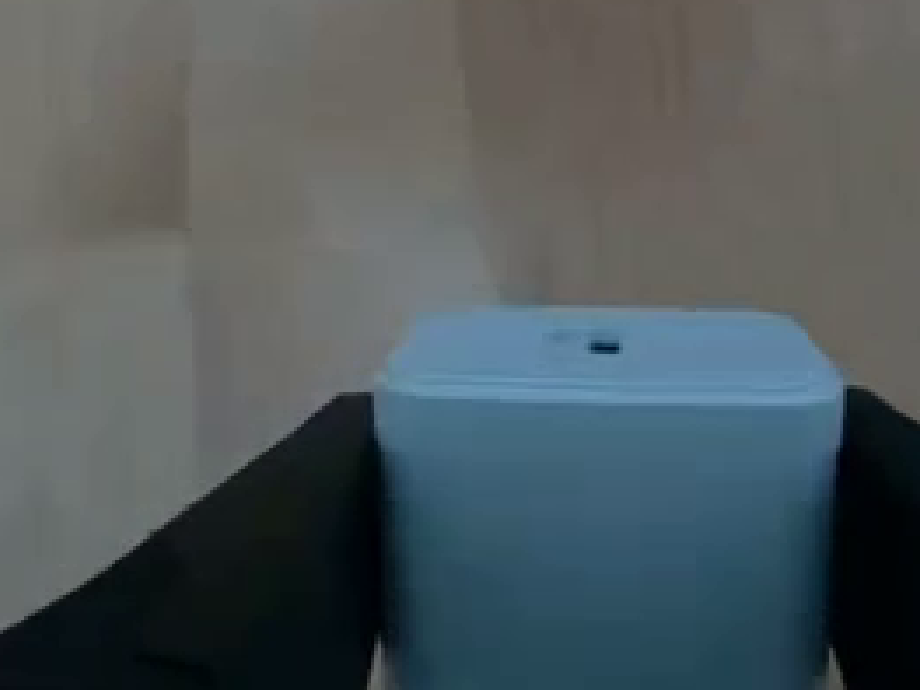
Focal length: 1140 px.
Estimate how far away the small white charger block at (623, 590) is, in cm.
8.7
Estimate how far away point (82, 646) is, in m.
0.060
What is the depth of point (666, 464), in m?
0.083
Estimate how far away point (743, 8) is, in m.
0.168
